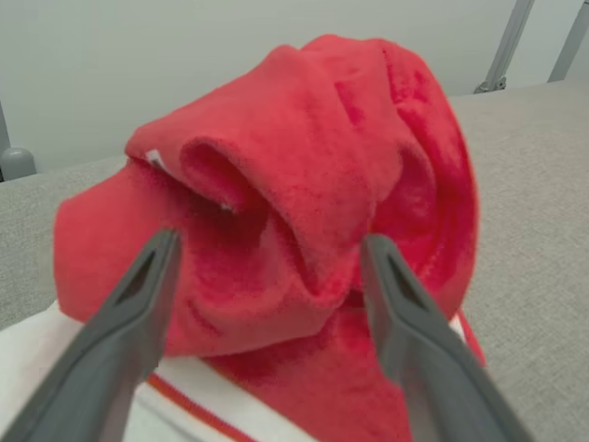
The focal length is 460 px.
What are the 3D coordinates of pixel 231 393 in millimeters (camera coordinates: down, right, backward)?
(53, -19, -138)

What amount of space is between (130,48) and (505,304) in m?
0.526

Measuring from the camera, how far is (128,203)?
0.469ft

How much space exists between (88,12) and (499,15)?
863 millimetres

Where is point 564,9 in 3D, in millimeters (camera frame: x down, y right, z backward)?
(-431, 550, -934)

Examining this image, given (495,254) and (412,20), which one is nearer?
(495,254)

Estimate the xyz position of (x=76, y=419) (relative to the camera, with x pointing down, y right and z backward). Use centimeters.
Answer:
(2.8, -3.1, -6.2)

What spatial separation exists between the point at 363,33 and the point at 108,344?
2.674 feet

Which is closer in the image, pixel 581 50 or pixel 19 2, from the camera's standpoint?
pixel 19 2

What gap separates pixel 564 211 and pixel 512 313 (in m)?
0.134

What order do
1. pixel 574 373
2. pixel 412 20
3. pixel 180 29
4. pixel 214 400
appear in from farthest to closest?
1. pixel 412 20
2. pixel 180 29
3. pixel 574 373
4. pixel 214 400

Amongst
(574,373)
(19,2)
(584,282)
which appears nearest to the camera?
(574,373)

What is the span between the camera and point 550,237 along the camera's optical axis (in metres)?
0.330

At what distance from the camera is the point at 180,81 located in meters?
0.644

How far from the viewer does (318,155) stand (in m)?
0.111

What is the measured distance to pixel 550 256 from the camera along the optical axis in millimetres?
312

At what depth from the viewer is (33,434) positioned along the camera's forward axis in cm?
5.9

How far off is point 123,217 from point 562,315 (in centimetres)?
25.3

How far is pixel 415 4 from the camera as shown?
83.1 centimetres

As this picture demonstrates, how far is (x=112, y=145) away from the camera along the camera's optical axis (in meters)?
0.637

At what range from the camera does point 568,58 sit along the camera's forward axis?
93.1cm

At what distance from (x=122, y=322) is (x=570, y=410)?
22.8cm

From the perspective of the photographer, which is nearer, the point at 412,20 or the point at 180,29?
the point at 180,29
